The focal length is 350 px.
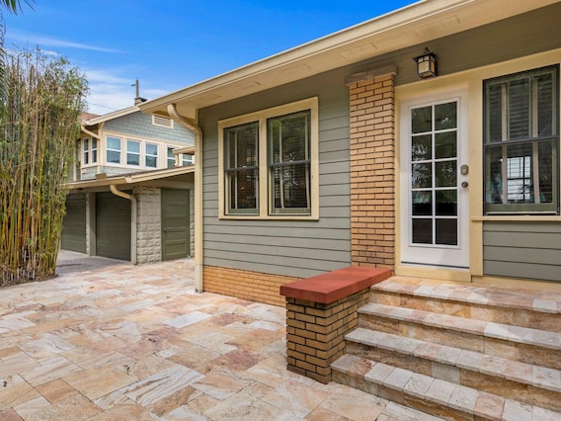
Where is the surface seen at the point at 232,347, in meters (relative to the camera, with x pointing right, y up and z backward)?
(-0.44, -1.24, -3.14)

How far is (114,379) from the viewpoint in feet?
8.46

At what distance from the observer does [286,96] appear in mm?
4270

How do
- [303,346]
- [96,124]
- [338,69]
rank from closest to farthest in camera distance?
1. [303,346]
2. [338,69]
3. [96,124]

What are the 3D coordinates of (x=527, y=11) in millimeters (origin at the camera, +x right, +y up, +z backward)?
(1989, 1601, -2797)

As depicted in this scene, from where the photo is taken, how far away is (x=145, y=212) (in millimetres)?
8434

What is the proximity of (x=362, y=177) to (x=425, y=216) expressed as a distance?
2.39 ft

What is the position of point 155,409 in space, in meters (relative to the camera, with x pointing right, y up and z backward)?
(-0.79, -1.26, -2.19)

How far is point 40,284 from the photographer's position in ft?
20.0

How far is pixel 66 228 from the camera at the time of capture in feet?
37.7

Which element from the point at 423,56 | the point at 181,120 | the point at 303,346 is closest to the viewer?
the point at 303,346

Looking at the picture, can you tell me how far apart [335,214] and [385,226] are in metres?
0.60

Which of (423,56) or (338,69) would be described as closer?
(423,56)

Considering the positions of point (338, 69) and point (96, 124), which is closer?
point (338, 69)

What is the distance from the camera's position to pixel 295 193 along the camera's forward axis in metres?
4.31

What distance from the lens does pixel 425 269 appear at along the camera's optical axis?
3360 mm

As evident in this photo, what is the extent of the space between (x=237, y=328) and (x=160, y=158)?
1037 centimetres

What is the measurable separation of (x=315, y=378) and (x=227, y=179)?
317cm

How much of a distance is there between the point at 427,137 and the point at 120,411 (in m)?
3.38

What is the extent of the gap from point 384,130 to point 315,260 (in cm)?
163

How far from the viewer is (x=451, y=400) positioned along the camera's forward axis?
2049mm

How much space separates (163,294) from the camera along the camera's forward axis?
209 inches

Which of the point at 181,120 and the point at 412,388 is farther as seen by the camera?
the point at 181,120
